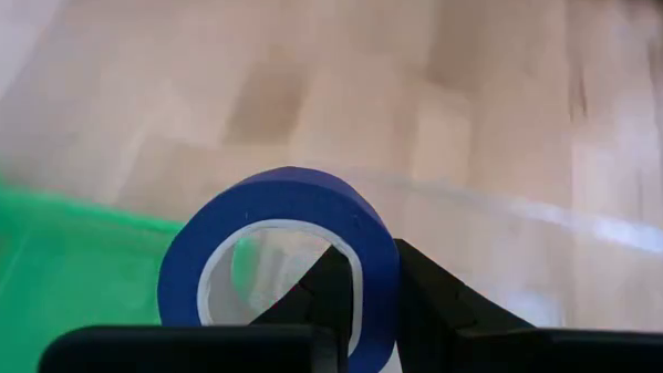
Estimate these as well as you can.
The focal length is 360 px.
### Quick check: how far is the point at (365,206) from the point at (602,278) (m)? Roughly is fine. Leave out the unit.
0.28

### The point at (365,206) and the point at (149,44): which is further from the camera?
point at (149,44)

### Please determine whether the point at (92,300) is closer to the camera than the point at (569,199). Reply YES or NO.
YES

